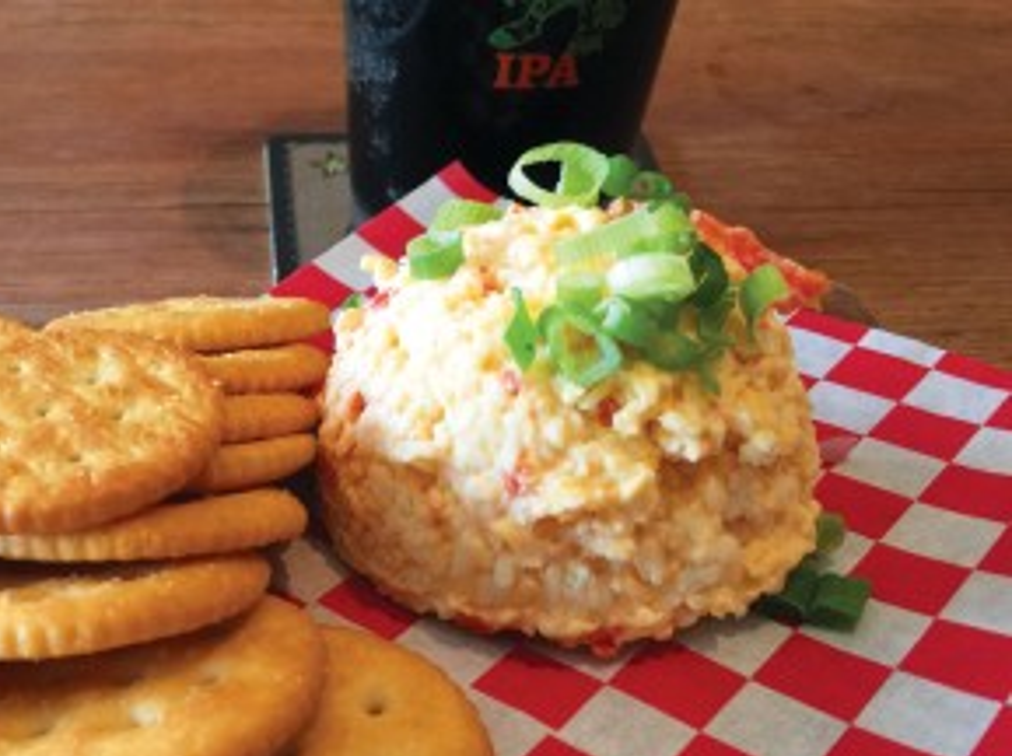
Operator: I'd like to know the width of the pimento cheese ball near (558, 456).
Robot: Somewhere near 64 mm.
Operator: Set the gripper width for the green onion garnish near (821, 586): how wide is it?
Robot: Just about 14 mm.
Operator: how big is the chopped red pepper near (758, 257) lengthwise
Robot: Probably 20 mm.
